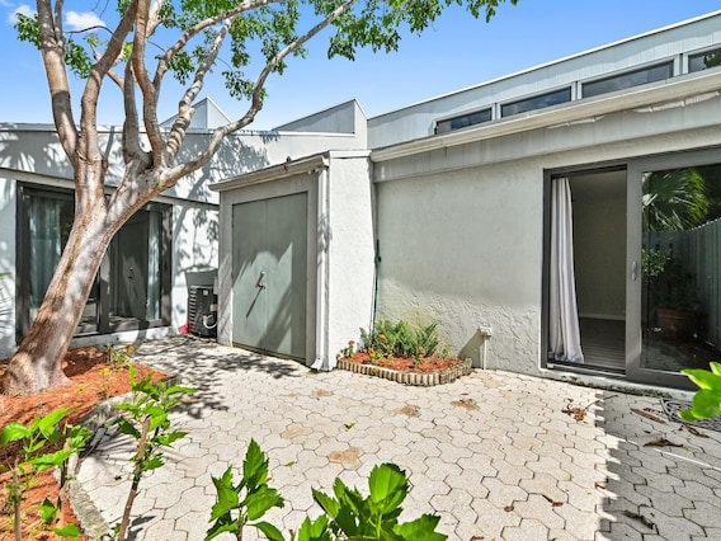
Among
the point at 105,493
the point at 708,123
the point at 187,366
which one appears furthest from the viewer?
the point at 187,366

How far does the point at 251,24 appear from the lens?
724 cm

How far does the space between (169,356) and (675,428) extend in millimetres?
6700

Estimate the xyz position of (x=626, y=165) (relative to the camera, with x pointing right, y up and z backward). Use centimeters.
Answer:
(319, 126, -454)

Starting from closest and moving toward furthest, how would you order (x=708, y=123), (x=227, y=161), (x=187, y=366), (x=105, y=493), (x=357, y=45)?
(x=105, y=493), (x=708, y=123), (x=187, y=366), (x=357, y=45), (x=227, y=161)

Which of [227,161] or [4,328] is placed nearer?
[4,328]

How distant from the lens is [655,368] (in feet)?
14.3

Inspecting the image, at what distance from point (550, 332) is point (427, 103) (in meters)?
8.92

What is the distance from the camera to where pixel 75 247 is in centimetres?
439

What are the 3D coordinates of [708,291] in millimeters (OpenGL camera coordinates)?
(3890, -234, -4199)

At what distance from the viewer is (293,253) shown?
611 centimetres

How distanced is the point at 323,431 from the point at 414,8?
21.0 feet

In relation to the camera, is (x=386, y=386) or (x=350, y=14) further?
(x=350, y=14)

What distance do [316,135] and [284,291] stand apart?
631 centimetres

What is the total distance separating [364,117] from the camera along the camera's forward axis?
13251 millimetres

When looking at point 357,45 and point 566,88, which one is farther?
point 566,88

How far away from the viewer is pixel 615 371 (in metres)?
4.77

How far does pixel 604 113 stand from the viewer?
4.49 m

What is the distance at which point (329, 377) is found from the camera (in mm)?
5283

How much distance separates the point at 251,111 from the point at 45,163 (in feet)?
11.2

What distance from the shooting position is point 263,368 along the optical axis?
574 centimetres

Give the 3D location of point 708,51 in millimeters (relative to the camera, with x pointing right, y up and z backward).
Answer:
(7129, 4479, -7696)

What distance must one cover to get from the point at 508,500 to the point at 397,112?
477 inches
